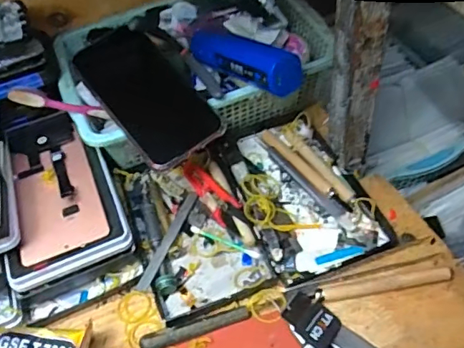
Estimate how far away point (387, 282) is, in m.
0.391
